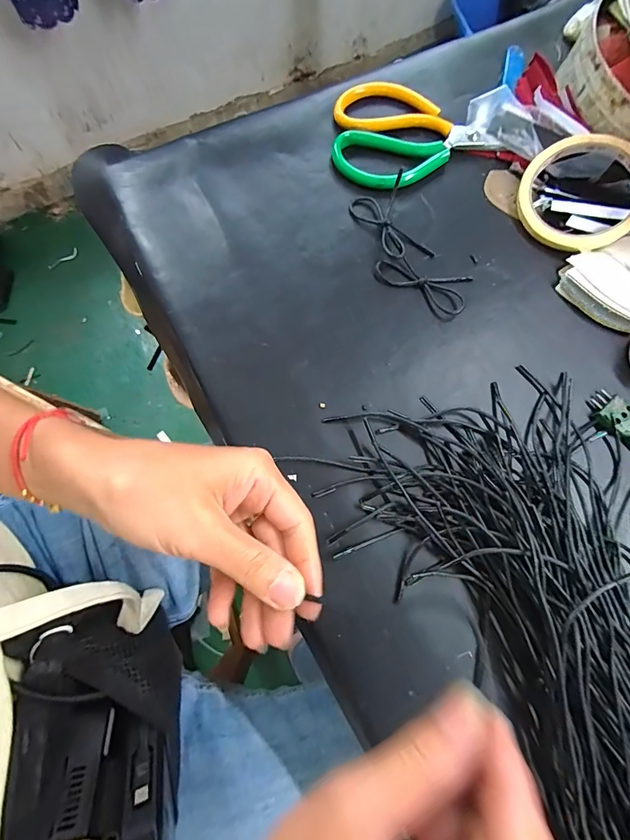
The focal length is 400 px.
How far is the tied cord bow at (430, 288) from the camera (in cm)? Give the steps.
Edges: (374, 275), (464, 301)
Actual size ≈ 7.3 cm
Size in the image = sqrt((464 - 374)^2 + (301 - 275)^2) = 94 px
Depth = focal length * actual size / size in the image = 400 * 7.3 / 94 = 31.1 cm
